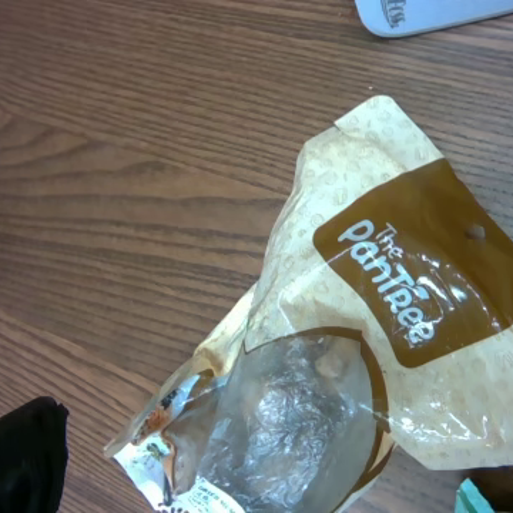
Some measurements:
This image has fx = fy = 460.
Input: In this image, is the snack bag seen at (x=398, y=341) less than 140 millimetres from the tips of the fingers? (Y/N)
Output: Y
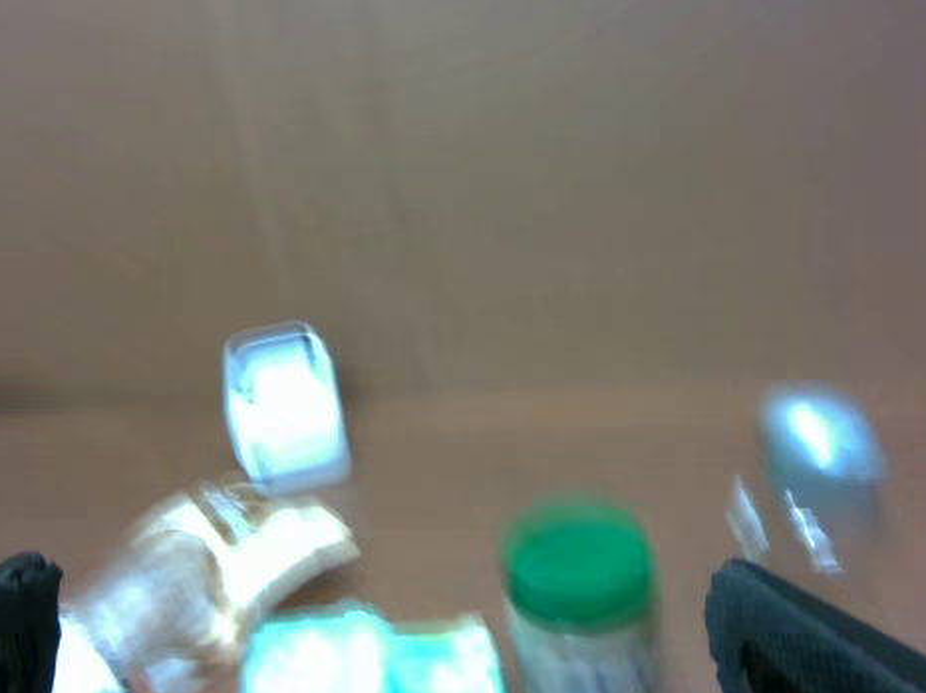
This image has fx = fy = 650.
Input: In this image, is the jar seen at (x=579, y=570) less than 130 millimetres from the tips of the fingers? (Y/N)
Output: N
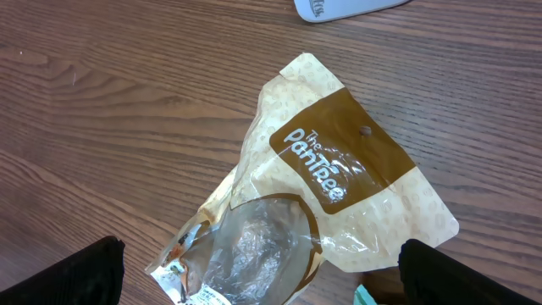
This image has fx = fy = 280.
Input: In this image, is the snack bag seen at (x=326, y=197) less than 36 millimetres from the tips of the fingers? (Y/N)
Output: N
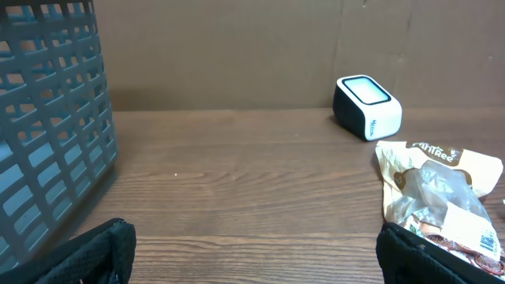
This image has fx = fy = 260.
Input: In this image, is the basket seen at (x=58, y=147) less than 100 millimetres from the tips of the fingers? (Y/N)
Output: N
